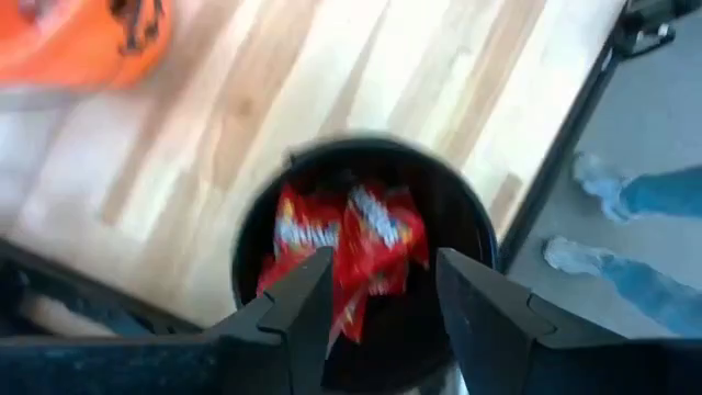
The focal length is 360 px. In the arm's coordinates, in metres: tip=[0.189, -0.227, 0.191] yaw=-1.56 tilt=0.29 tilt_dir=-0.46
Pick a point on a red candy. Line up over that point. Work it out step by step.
Red candy: at (351, 235)
Spot straight below the gripper: (344, 212)
Gap right in the image ≈ 0.005 m
Gap up in the image ≈ -0.016 m
Image right, in the arm's axes = (cos(yaw), sin(yaw)) = (cos(-1.56), sin(-1.56)) = (0.011, -1.000)
Image up, in the arm's axes = (-sin(yaw), cos(yaw)) = (1.000, 0.011)
Move = gap right * image right + gap up * image up = 0.005 * (0.011, -1.000) + (-0.016) * (1.000, 0.011) = (-0.016, -0.005) m
Goal = tip + move = (0.189, -0.227) + (-0.016, -0.005) = (0.173, -0.232) m
Length of the move = sqrt((-0.016)^2 + (-0.005)^2) = 0.017 m
Lined up already (within 0.02 m)? 0.017 < 0.02, so yes
